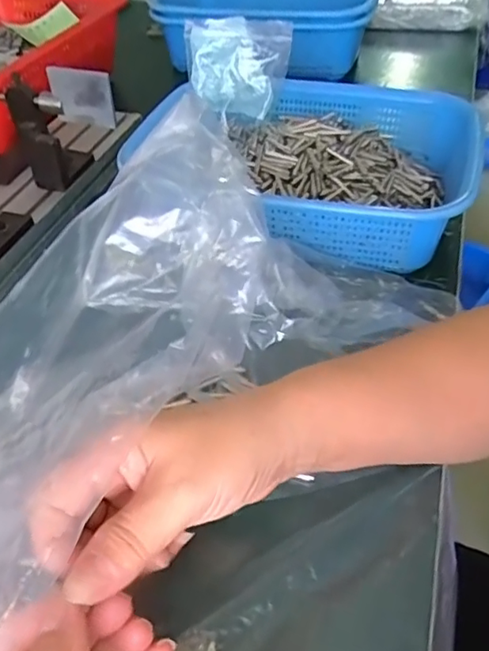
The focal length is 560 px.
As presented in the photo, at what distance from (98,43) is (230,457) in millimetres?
644

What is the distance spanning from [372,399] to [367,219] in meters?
0.161

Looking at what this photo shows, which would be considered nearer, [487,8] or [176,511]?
[176,511]

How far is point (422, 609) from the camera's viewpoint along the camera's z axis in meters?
0.283

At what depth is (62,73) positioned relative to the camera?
505mm

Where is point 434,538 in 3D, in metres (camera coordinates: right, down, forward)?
(0.102, 0.115, 0.304)

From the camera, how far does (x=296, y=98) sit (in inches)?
21.88

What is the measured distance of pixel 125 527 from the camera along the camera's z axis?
0.754 feet

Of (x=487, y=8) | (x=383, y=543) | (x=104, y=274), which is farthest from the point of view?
(x=487, y=8)

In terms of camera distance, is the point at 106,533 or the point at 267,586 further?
the point at 267,586

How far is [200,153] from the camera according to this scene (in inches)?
13.48

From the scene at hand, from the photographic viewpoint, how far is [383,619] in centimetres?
27.9

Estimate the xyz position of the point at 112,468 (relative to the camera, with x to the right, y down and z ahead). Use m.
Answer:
(-0.057, 0.062, 0.243)

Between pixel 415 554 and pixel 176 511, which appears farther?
pixel 415 554

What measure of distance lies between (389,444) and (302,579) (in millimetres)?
83

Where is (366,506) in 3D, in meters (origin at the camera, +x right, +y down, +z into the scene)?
(0.069, 0.102, 0.318)

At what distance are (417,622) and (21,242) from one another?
0.396 meters

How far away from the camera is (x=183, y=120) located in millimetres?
335

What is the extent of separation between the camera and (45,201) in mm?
518

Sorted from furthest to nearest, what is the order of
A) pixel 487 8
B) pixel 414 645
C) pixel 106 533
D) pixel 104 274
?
1. pixel 487 8
2. pixel 104 274
3. pixel 414 645
4. pixel 106 533

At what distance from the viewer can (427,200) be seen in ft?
1.623

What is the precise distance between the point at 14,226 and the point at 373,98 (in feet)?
1.132
